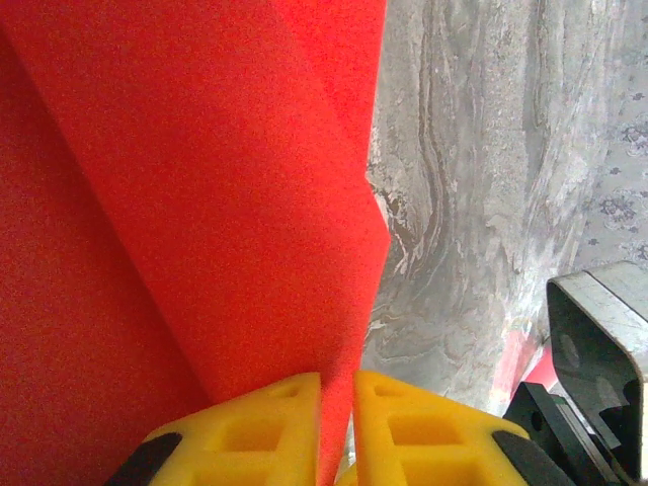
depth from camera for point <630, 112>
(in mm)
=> 595
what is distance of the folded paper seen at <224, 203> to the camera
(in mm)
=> 73
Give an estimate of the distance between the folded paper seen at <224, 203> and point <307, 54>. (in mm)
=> 35
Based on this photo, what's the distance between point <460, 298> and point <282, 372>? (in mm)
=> 136
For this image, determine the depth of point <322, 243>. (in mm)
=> 89
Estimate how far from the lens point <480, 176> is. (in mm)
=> 177
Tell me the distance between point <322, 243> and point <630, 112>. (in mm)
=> 711
